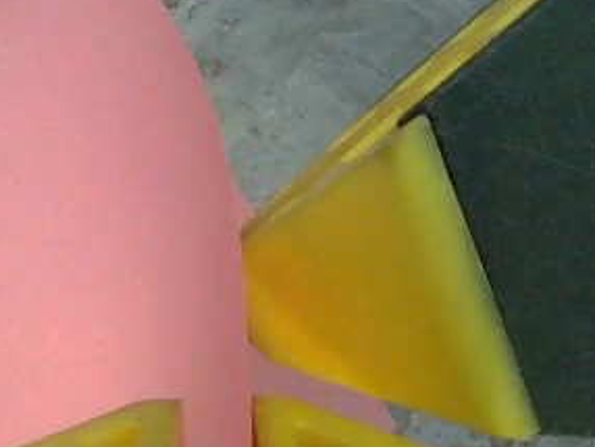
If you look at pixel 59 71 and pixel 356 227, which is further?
pixel 59 71

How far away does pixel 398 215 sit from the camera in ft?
0.287

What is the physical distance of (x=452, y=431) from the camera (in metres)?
0.188

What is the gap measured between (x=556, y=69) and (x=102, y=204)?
0.085m

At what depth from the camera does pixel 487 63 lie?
83mm

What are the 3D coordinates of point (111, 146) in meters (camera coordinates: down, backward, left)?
(-0.014, -0.144, 0.034)

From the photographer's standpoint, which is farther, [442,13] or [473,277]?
[442,13]

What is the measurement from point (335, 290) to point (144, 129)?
2.59 inches

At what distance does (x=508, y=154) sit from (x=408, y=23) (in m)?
0.118

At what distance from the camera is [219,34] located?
0.163 meters

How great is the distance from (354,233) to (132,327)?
6.4cm

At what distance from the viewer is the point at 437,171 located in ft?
0.279

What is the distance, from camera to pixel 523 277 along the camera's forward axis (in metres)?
0.086

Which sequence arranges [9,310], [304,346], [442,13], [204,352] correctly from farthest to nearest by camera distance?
[442,13], [204,352], [9,310], [304,346]

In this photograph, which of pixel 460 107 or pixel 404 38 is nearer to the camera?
pixel 460 107

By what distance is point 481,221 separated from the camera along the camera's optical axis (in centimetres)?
8.6

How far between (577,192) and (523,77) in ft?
0.041

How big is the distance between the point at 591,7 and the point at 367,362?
1.80 inches

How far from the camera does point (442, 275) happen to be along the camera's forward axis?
0.286ft

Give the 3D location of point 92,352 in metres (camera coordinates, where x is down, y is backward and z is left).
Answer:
(0.022, -0.138, 0.035)

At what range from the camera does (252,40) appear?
167 mm

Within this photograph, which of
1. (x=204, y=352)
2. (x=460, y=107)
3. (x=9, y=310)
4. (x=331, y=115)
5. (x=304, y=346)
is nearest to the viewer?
(x=460, y=107)

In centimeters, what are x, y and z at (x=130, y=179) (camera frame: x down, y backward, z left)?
(-0.8, -14.6, 3.0)
